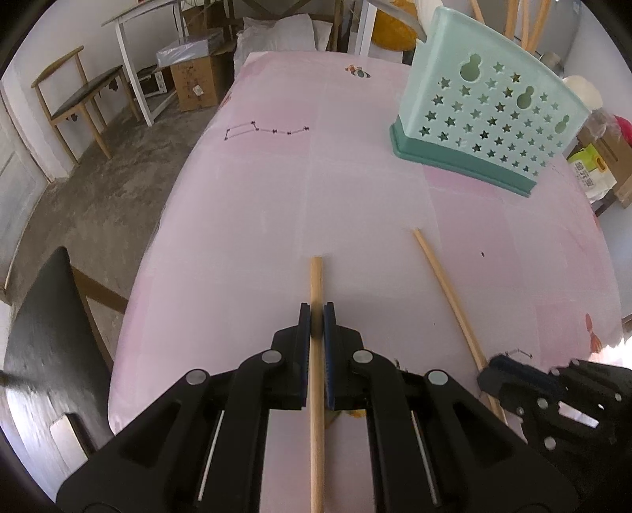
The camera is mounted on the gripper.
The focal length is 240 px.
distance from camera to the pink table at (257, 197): 167 millimeters.
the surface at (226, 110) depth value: 228 millimeters.
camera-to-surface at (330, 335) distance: 93 millimeters.
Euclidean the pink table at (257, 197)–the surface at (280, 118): 107 millimeters.
